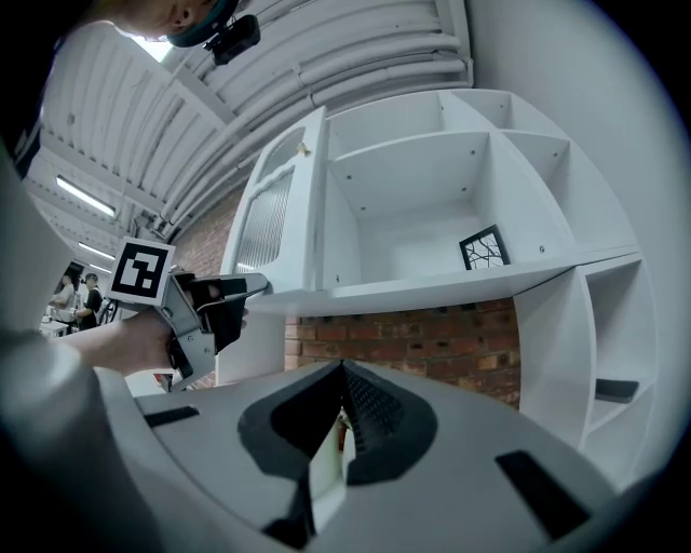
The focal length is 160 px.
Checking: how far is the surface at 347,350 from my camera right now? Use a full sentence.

The surface at 347,350 sits 492 millimetres from the camera.

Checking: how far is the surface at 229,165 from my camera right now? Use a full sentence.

The surface at 229,165 sits 1069 millimetres from the camera.

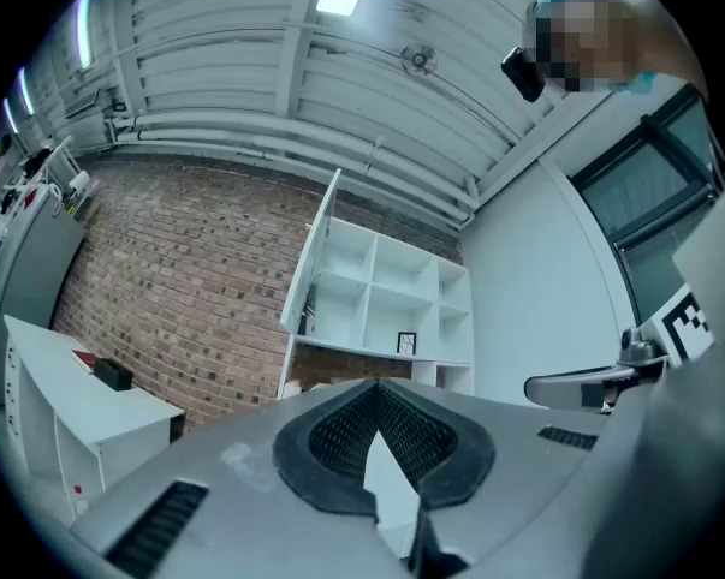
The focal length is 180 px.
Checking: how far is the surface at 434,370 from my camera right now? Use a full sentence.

The surface at 434,370 sits 814 millimetres from the camera.

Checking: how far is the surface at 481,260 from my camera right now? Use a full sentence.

The surface at 481,260 sits 1421 millimetres from the camera.

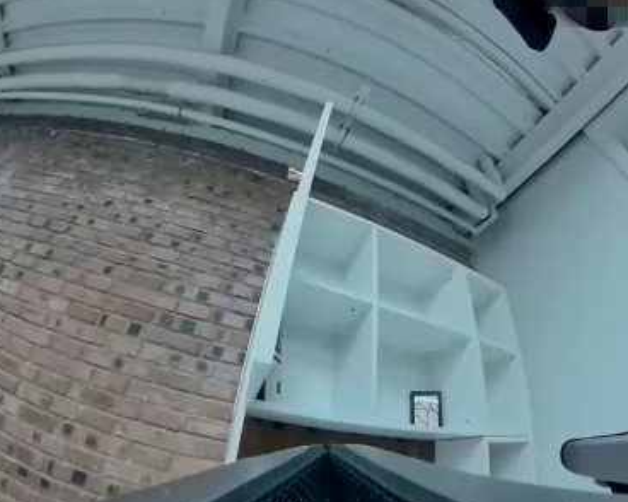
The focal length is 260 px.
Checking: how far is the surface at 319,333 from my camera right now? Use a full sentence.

The surface at 319,333 sits 799 millimetres from the camera.

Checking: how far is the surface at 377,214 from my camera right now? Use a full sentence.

The surface at 377,214 sits 1508 millimetres from the camera.

